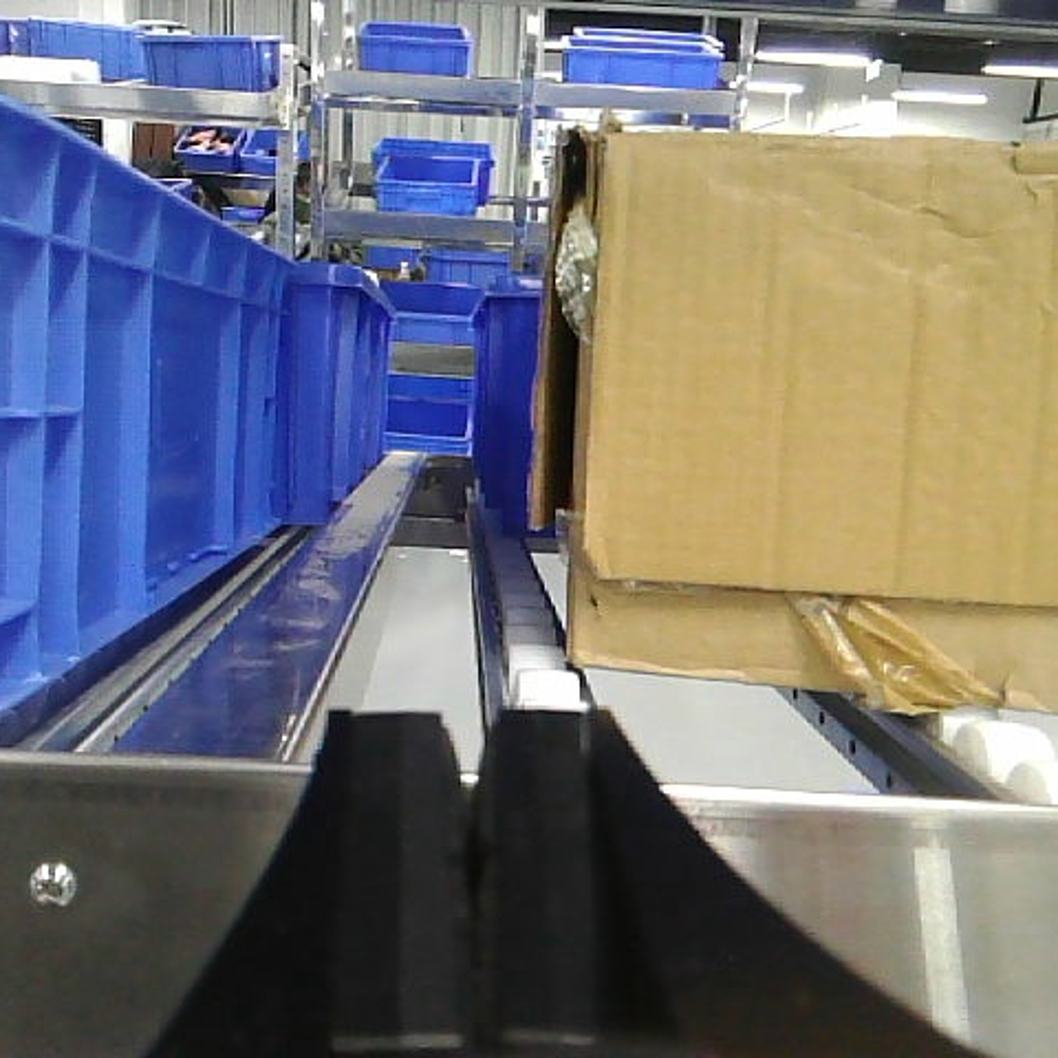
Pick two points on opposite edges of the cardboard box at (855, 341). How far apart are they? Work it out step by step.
Real span ≈ 18.4 cm
Opposite edges: (852, 688), (857, 139)
Apparent span = sqrt((857 - 852)^2 + (688 - 139)^2) = 549 px
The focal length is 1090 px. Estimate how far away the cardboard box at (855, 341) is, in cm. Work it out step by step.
Distance = focal length * real span / apparent span = 1090 * 18.4 / 549 = 36.5 cm
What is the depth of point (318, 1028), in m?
0.070
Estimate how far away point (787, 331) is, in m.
0.369
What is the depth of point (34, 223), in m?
0.294
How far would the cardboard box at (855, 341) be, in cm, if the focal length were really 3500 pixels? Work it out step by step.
Distance = focal length * real span / apparent span = 3500 * 18.4 / 549 = 117.3 cm
